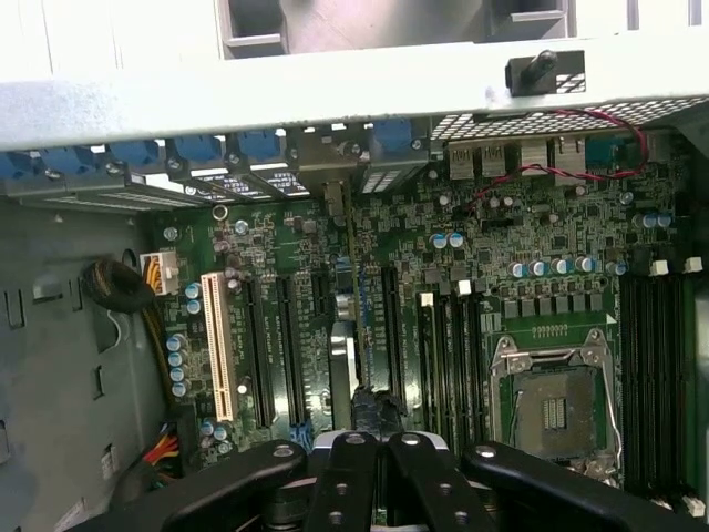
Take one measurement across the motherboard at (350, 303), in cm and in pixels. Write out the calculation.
Actual size: about 30.7 cm
Edge pixels: (163, 296), (671, 317)
Size in pixels = sqrt((671 - 163)^2 + (317 - 296)^2) = 508 px
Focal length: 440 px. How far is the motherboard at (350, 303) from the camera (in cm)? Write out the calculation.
Depth = focal length * actual size / size in pixels = 440 * 30.7 / 508 = 26.6 cm
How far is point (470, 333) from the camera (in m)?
0.262
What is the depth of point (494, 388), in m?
0.265
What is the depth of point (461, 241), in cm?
24.7
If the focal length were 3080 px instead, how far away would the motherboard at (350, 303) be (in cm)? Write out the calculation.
Depth = focal length * actual size / size in pixels = 3080 * 30.7 / 508 = 186.1 cm
